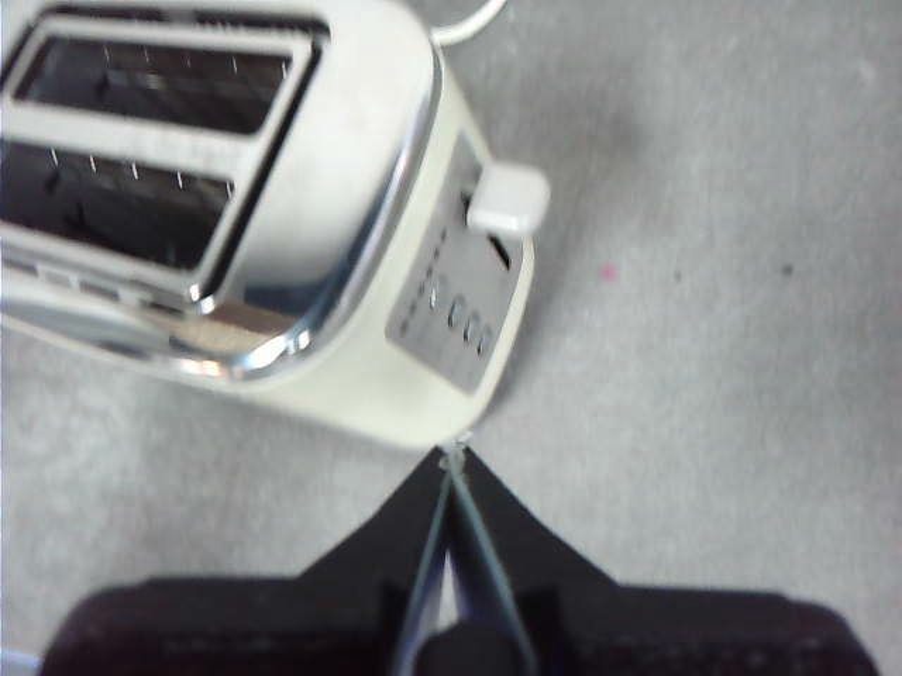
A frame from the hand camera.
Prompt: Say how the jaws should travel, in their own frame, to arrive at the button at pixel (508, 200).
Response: Right: 1.8 cm; up: 3.4 cm; forward: 12.5 cm

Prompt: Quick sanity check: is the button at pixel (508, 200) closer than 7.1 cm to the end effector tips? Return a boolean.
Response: False

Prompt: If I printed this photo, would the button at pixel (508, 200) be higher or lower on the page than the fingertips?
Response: Higher

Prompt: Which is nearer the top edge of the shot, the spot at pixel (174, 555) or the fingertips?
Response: The fingertips

